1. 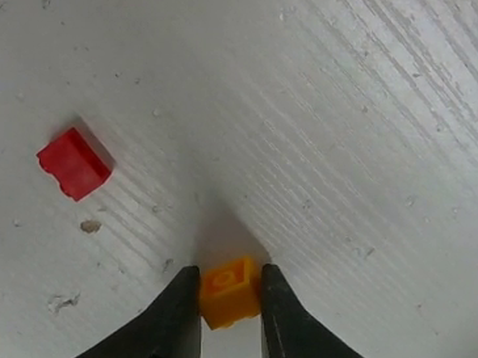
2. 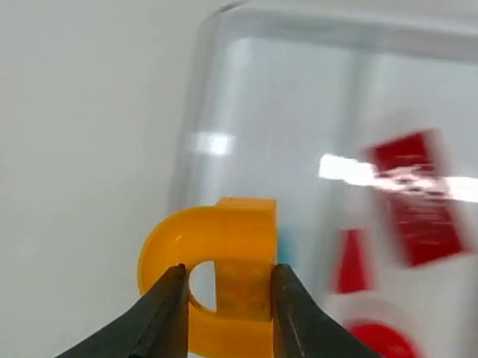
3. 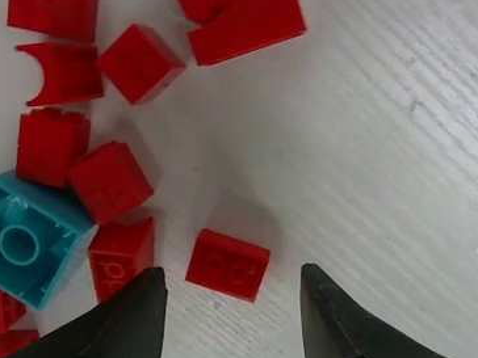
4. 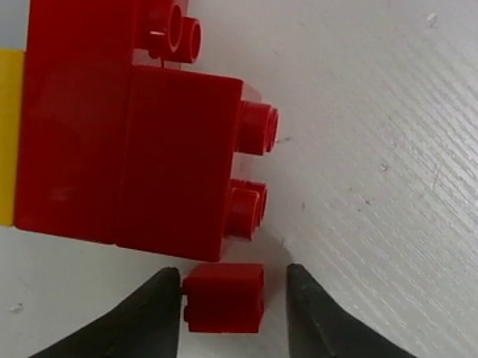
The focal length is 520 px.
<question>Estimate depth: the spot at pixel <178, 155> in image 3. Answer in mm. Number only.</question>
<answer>167</answer>
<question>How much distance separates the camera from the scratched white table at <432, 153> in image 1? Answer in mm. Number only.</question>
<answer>137</answer>
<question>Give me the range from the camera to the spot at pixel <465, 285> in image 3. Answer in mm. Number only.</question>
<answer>165</answer>
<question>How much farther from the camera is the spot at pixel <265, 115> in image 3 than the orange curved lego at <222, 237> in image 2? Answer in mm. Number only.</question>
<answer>24</answer>
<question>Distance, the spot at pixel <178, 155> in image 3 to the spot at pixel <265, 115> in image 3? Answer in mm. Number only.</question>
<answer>30</answer>
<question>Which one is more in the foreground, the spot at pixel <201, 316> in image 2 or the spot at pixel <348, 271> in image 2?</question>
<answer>spot at pixel <201, 316> in image 2</answer>
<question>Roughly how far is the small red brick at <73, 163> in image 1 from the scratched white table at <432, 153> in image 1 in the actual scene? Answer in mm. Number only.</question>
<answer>93</answer>
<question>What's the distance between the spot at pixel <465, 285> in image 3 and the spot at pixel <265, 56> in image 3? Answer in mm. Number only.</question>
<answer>97</answer>
